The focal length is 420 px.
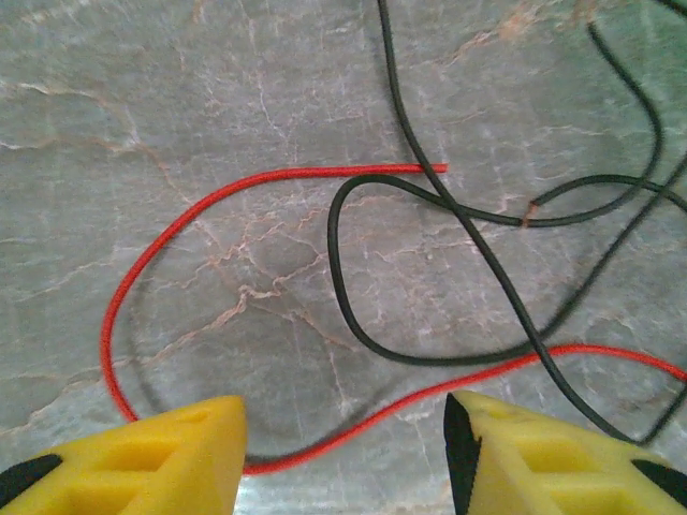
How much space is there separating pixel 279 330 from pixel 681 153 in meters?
0.183

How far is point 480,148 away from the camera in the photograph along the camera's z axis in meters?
0.165

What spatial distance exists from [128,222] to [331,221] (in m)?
0.071

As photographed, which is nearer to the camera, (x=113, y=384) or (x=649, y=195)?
(x=113, y=384)

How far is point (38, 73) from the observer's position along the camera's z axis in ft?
0.474

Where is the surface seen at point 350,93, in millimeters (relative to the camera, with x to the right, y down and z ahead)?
(5, -62, 159)

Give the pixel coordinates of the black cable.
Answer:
[340, 280]

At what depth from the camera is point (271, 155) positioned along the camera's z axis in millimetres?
154

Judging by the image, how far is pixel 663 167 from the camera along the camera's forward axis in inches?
6.94

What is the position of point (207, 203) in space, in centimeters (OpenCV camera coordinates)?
(-4.6, -1.9, 14.8)

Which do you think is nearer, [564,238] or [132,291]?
[132,291]

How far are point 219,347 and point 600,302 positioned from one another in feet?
0.489

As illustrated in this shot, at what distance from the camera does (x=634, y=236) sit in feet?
0.565

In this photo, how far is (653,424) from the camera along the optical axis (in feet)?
0.552

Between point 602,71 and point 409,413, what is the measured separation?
0.161 meters

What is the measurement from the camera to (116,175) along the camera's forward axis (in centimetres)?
14.6

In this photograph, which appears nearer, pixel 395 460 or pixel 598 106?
pixel 395 460

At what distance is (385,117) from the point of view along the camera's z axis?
6.33 inches
